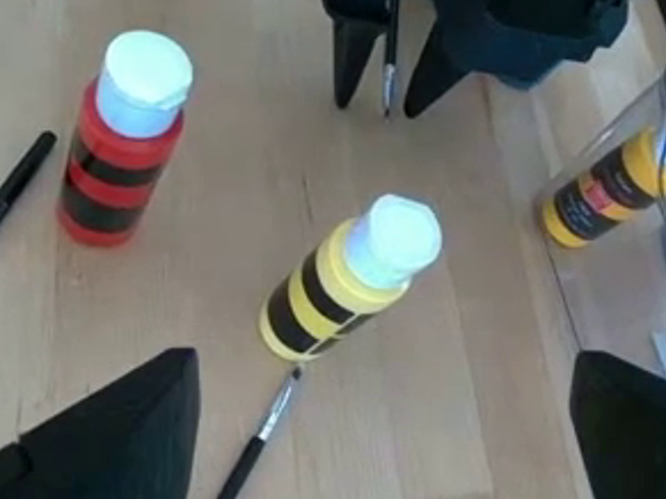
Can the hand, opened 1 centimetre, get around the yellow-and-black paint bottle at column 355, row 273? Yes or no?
No
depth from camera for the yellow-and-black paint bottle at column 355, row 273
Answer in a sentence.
The depth is 25.3 centimetres.
